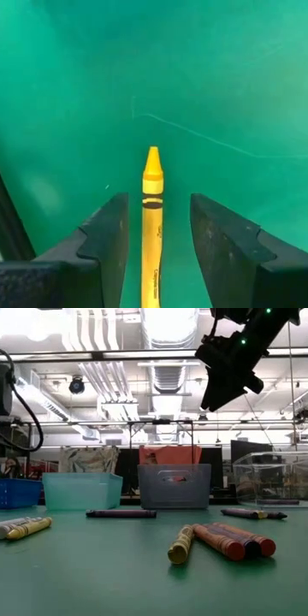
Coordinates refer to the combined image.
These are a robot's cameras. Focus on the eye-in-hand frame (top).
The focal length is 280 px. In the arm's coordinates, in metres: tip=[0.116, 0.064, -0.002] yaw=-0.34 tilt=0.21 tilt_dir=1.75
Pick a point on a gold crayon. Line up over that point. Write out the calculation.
Gold crayon: at (152, 215)
Spot straight below the gripper: (161, 202)
Offset right in the image ≈ -0.003 m
Offset up in the image ≈ -0.005 m
Image right, in the arm's axes = (cos(yaw), sin(yaw)) = (cos(-0.34), sin(-0.34)) = (0.943, -0.333)
Image up, in the arm's axes = (-sin(yaw), cos(yaw)) = (0.333, 0.943)
Move = offset right × image right + offset up × image up = -0.003 × (0.943, -0.333) + (-0.005) × (0.333, 0.943) = (-0.004, -0.004) m
Target = tip + move = (0.116, 0.064) + (-0.004, -0.004) = (0.112, 0.060) m
Distance to move = √((-0.004)² + (-0.004)²) = 0.006 m
Lined up before the move (within 0.02 m)? 0.006 < 0.02, so yes
